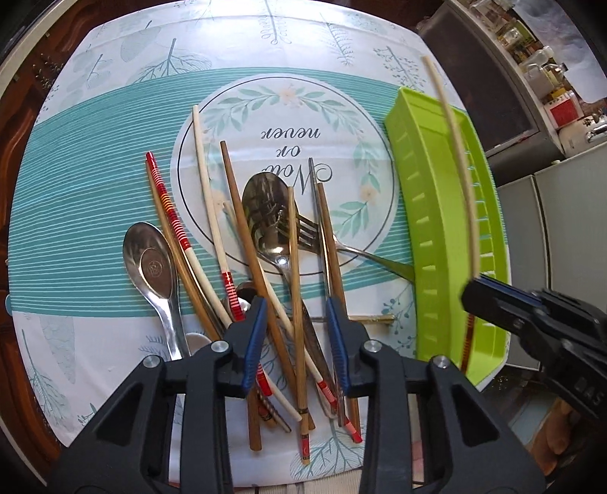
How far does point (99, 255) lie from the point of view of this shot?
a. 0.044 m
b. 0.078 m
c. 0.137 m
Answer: c
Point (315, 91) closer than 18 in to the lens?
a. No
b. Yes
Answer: b
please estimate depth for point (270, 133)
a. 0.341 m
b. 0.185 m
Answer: b
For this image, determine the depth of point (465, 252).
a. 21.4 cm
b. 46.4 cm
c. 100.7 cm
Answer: a
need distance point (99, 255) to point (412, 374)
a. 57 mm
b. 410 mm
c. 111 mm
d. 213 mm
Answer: d
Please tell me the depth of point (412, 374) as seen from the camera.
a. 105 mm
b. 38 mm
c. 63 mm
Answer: c
